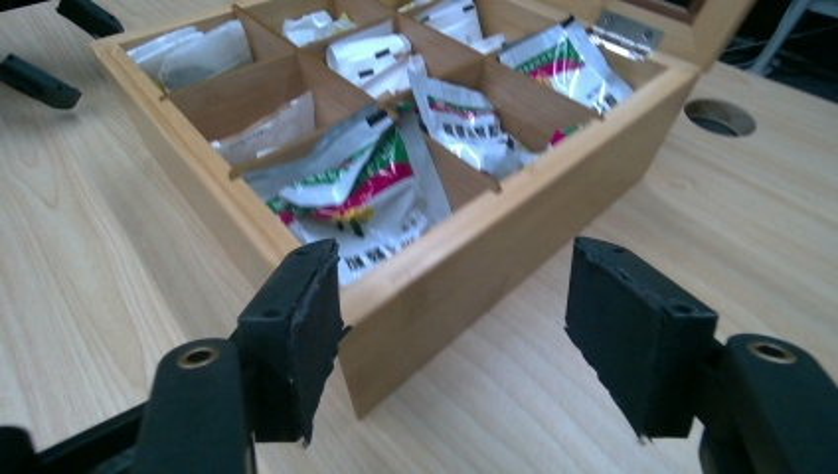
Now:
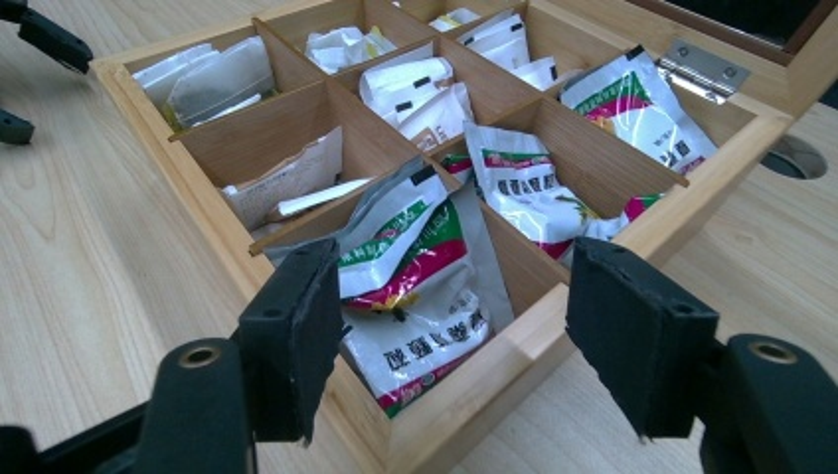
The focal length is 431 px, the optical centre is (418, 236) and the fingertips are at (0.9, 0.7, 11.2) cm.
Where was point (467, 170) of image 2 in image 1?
[414, 113]
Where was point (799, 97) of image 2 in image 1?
[703, 51]
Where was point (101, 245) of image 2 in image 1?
[100, 210]
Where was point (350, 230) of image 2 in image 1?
[314, 158]
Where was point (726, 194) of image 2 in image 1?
[654, 142]
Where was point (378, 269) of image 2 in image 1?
[338, 189]
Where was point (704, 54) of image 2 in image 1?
[626, 20]
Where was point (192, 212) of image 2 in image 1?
[181, 150]
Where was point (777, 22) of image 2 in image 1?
out of view
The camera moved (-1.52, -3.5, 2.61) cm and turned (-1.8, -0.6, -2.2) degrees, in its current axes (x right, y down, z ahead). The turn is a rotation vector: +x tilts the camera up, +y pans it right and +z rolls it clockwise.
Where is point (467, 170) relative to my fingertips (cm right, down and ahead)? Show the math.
Same point in image 1: (414, 113)
Lens distortion: small
With the camera's turn undone = (414, 113) rotated by (1.8, 0.6, 2.2) degrees = (424, 98)
Shift in y = 98 − 170 = -72 px
Pixels from centre = 98 − 236 = -138 px
Depth = (focal length × move down − pixels from centre × move ahead) ÷ shift = (431 × (-3.5) − (-138) × 2.61) ÷ (-72) = (-1508.5 − (-360.18)) ÷ (-72) = -1148.32 ÷ (-72) = 15.9 cm
Right of the camera = (x − centre x) × depth ÷ focal length = (467 − 418) × 15.9 ÷ 431 = 1.8 cm
Down from the camera = (y − centre y) × depth ÷ focal length = (170 − 236) × 15.9 ÷ 431 = -2.4 cm
Offset = (right, down, depth) − fingertips = (1.8, -2.4, 15.9) − (0.9, 0.7, 11.2) = (0.9, -3.1, 4.7) cm
Between the fingers? no
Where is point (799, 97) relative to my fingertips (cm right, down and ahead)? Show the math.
Same point in image 1: (703, 51)
Lens distortion: small
With the camera's turn undone = (703, 51) rotated by (1.8, 0.6, 2.2) degrees = (721, 45)
Shift in x = 721 − 799 = -78 px
Pixels from centre = 721 − 418 = 303 px
Depth = (focal length × move right − pixels from centre × move ahead) ÷ shift = (431 × (-1.52) − 303 × 2.61) ÷ (-78) = (-655.12 − 790.83) ÷ (-78) = -1445.95 ÷ (-78) = 18.5 cm
Right of the camera ≈ 16.5 cm
Down from the camera ≈ -6.1 cm
Offset = (right, down, depth) − fingertips = (16.5, -6.1, 18.5) − (0.9, 0.7, 11.2) = (15.6, -6.8, 7.3) cm
Between the fingers? no
